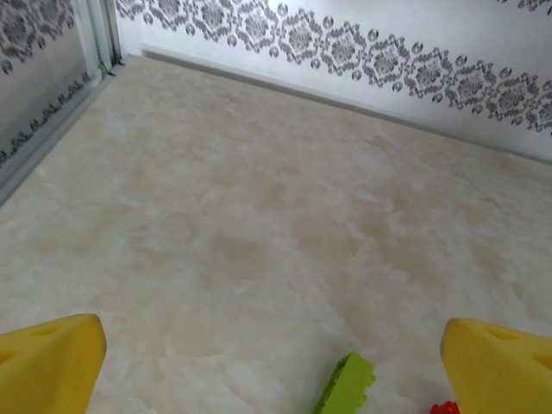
**Question:** does the lime green lego fall within 10 cm of gripper tips
**Answer:** no

